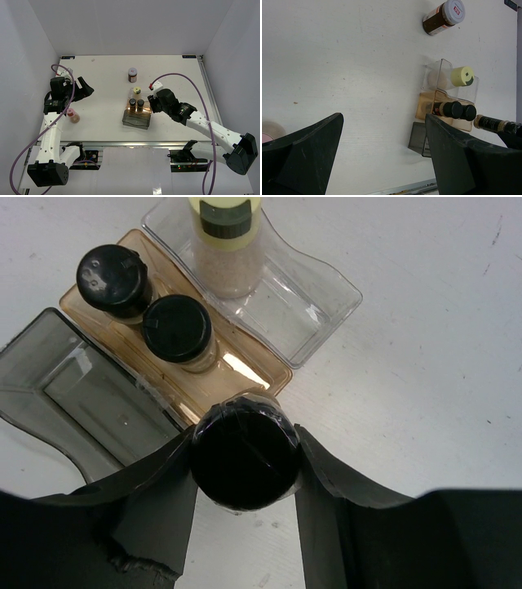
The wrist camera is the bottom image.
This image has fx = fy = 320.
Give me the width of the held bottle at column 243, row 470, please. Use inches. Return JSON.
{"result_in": 1.7}
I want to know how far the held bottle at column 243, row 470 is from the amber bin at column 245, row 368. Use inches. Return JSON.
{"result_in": 7.3}
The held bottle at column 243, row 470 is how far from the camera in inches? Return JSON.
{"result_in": 4.8}
